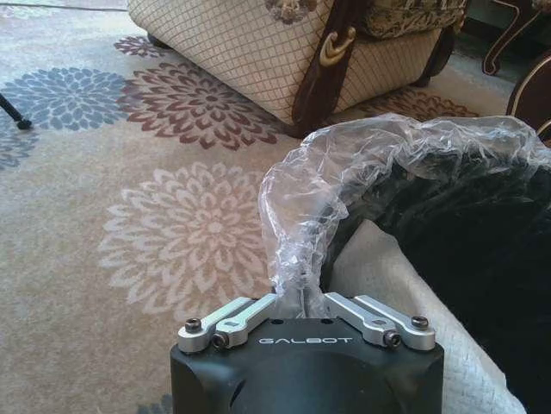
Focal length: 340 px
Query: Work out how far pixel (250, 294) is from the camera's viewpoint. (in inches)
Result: 24.8
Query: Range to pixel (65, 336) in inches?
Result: 20.5
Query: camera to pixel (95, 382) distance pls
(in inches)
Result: 19.1
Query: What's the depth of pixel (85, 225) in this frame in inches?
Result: 26.7
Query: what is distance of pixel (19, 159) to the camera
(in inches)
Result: 30.8
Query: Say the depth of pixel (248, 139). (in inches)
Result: 39.5
